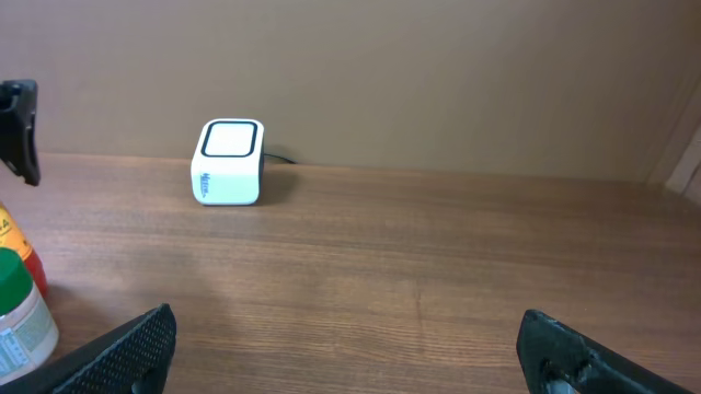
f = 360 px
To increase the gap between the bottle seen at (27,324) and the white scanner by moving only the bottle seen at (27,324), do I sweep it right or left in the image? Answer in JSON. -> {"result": "left"}
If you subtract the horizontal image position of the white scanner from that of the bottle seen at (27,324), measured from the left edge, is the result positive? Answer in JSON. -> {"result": "no"}
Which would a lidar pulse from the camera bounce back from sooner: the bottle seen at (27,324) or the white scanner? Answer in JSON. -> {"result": "the bottle"}
